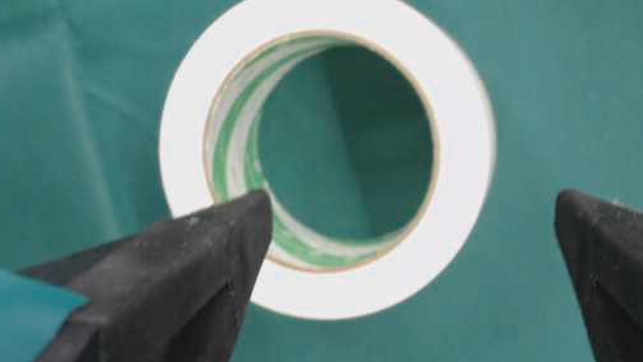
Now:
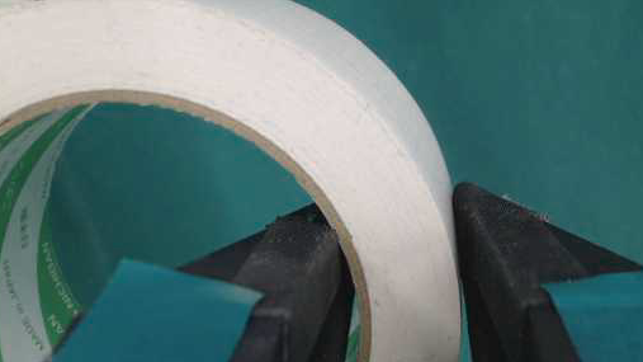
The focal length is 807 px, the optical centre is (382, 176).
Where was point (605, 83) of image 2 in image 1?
out of view
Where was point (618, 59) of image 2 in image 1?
out of view
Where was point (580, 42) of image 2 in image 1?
out of view
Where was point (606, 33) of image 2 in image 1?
out of view
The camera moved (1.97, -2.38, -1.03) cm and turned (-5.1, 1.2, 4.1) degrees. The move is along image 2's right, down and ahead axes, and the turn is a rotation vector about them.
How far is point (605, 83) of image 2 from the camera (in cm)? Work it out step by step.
In image 1: out of view, so can't triangulate
Depth by eye ~ 31.3 cm
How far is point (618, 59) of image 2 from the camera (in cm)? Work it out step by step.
In image 1: out of view, so can't triangulate
Depth by eye ~ 31.1 cm
